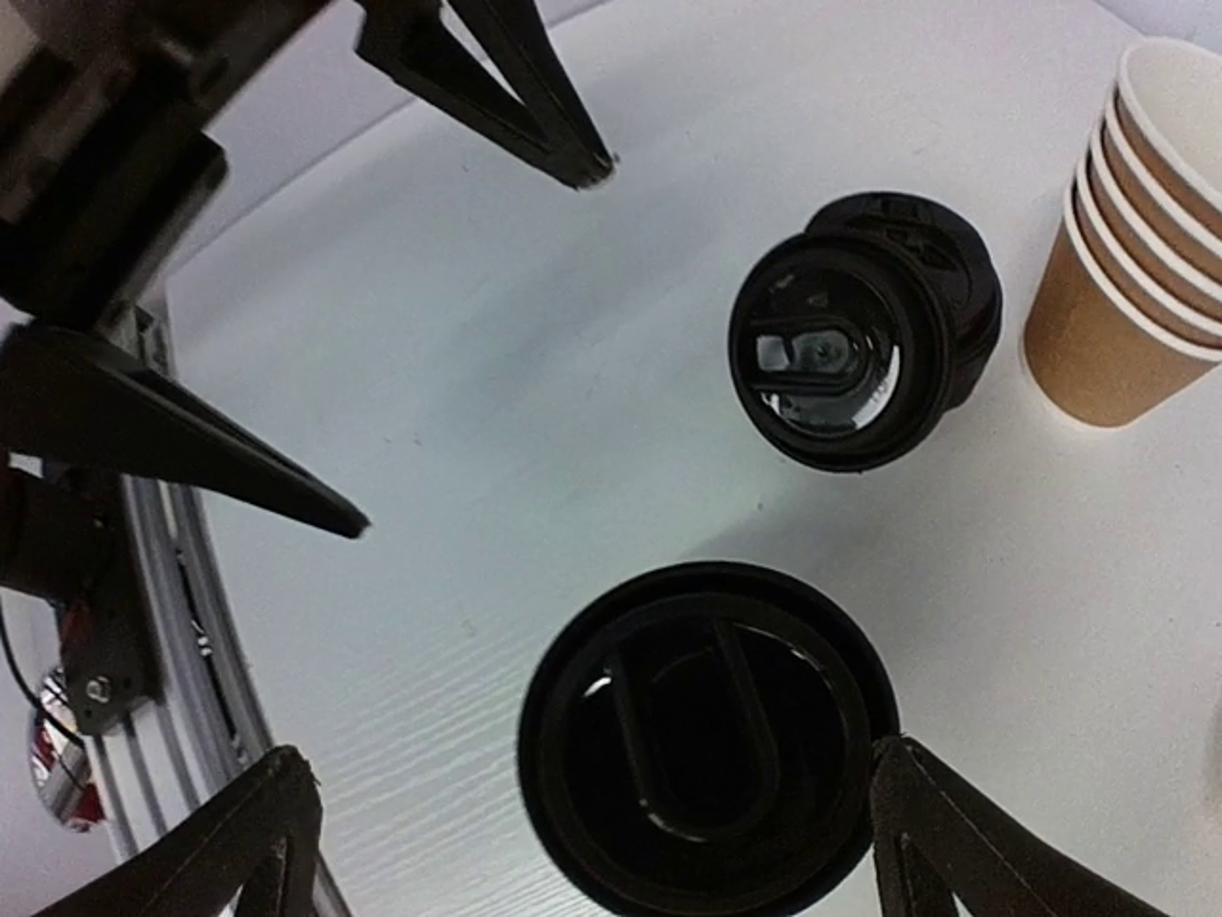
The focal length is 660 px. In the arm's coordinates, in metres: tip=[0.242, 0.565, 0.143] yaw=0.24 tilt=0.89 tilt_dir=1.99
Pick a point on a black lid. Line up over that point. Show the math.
Black lid: at (707, 715)
Going straight down, the gripper lands at: (633, 777)
Gap right in the picture ≈ 0.015 m
Gap up in the picture ≈ 0.013 m
Picture right, in the arm's axes = (cos(yaw), sin(yaw)) = (cos(0.24), sin(0.24)) = (0.971, 0.238)
Picture up, in the arm's axes = (-sin(yaw), cos(yaw)) = (-0.238, 0.971)
Move = gap right × picture right + gap up × picture up = 0.015 × (0.971, 0.238) + 0.013 × (-0.238, 0.971) = (0.011, 0.016) m
Target = tip + move = (0.242, 0.565) + (0.011, 0.016) = (0.253, 0.581) m
Distance to move = √(0.011² + 0.016²) = 0.019 m
Already lined up (within 0.02 m)? 0.019 < 0.02, so yes
